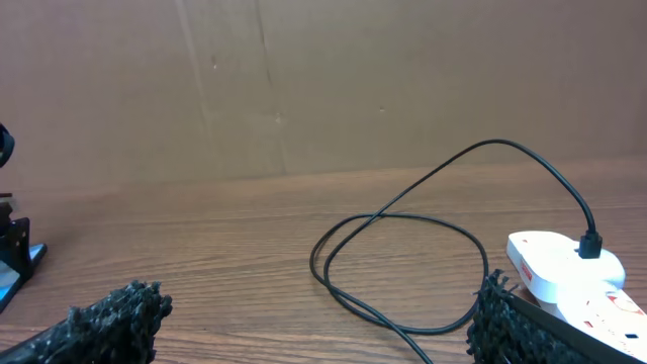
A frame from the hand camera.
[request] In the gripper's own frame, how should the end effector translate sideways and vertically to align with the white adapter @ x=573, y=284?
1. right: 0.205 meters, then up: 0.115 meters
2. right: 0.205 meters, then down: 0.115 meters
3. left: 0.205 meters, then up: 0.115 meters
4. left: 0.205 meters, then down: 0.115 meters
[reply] 2
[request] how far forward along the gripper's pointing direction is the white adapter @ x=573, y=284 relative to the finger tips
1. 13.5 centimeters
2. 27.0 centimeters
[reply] 1
